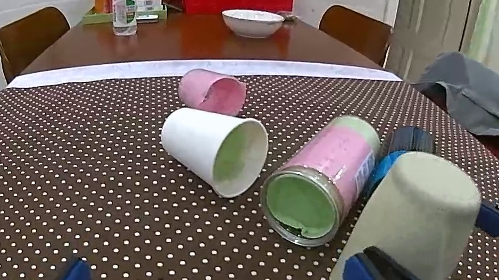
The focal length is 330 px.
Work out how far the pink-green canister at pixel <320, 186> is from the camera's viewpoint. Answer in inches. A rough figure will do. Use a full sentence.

In this image, the depth of the pink-green canister at pixel <320, 186> is roughly 9 in.

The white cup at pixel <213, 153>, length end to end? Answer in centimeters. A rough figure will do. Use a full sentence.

The span of the white cup at pixel <213, 153> along its longest direction is 10 cm.

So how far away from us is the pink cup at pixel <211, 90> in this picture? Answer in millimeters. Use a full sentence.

The pink cup at pixel <211, 90> sits 409 mm from the camera.

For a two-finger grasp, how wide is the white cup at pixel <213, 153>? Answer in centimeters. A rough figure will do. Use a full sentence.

The estimated width of the white cup at pixel <213, 153> is 6 cm.

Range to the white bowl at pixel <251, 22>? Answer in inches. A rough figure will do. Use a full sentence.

The white bowl at pixel <251, 22> is at a depth of 30 in.

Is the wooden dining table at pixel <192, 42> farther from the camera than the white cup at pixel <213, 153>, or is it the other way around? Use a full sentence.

Of the wooden dining table at pixel <192, 42> and the white cup at pixel <213, 153>, the more distant from the viewpoint is the wooden dining table.

